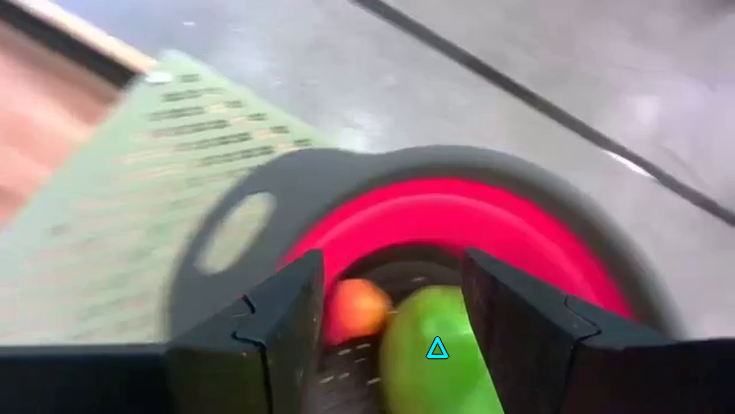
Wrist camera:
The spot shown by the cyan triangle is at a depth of 5.8 inches.
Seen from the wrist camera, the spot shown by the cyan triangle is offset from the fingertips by 0.7 inches right.
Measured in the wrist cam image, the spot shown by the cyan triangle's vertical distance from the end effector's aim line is 1.9 inches down.
